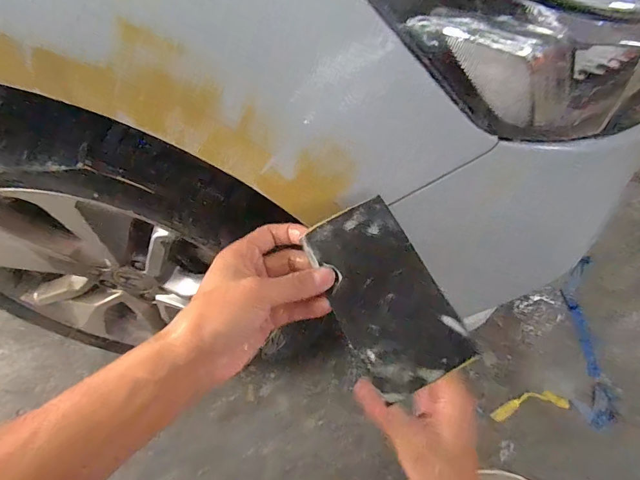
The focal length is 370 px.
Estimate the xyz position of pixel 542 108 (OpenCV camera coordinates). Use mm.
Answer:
(189, -112, 311)

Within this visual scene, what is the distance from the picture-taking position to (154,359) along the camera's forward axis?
0.735ft

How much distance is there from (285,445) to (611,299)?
0.967m

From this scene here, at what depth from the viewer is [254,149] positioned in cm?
27.9

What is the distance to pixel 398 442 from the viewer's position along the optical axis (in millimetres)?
270

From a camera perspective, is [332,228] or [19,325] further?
[19,325]

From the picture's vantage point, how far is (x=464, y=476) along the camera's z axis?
0.270 metres

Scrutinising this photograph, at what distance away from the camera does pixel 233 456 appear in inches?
28.82

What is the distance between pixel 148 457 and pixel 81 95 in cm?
70.1

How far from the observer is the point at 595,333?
3.342ft

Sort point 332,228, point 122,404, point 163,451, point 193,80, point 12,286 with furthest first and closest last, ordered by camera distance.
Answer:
point 163,451 > point 12,286 > point 332,228 > point 193,80 > point 122,404

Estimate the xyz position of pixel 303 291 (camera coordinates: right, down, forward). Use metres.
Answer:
(-0.012, 0.037, 0.262)

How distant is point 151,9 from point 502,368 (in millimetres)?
956

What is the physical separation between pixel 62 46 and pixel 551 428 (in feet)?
3.411

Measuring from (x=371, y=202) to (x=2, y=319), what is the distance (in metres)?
0.980

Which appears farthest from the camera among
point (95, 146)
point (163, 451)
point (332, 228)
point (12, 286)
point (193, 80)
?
point (163, 451)

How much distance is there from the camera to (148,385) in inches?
8.75

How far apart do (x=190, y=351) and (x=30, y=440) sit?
102mm

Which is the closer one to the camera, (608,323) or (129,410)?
(129,410)

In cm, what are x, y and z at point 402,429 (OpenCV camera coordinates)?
(6.2, 14.1, 27.1)

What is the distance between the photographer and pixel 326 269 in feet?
0.890

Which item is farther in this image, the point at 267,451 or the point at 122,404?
the point at 267,451

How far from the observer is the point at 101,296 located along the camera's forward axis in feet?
2.060
